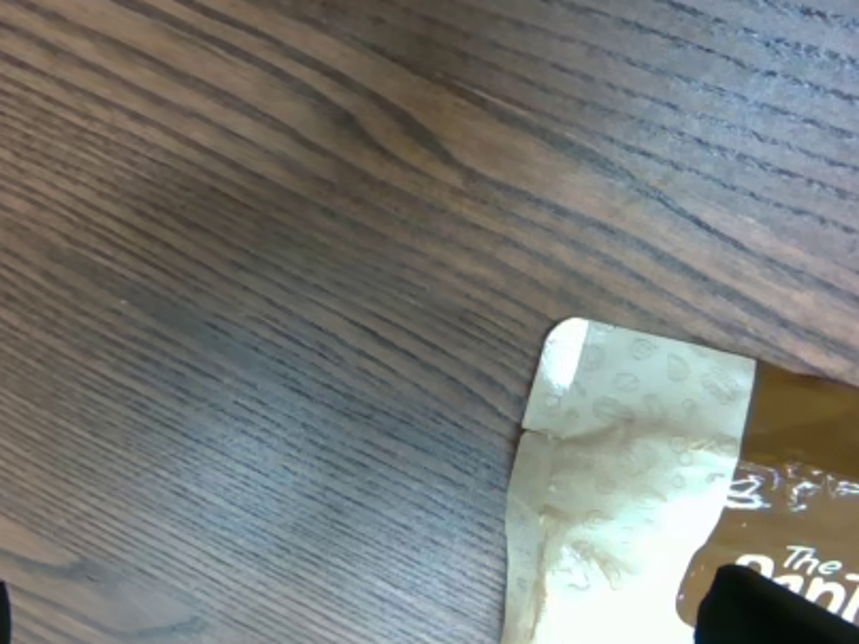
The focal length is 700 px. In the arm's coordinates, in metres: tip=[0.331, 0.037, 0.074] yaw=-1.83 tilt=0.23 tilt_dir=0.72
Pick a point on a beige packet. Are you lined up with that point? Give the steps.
Beige packet: pixel (706, 461)
Where the gripper would land: (390, 395)
Error right in the image ≈ 0.069 m
Error up in the image ≈ -0.003 m
Image right, in the arm's axes = (cos(yaw), sin(yaw)) = (cos(-1.83), sin(-1.83)) = (-0.256, -0.967)
Image up, in the arm's axes = (-sin(yaw), cos(yaw)) = (0.967, -0.256)
Move = error right × image right + error up × image up = 0.069 × (-0.256, -0.967) + (-0.003) × (0.967, -0.256) = (-0.021, -0.066) m
Goal = tip + move = (0.331, 0.037) + (-0.021, -0.066) = (0.310, -0.029) m
Length of the move = √((-0.021)² + (-0.066)²) = 0.069 m
Lined up (within 0.02 m)? 0.069 ≥ 0.02, so no
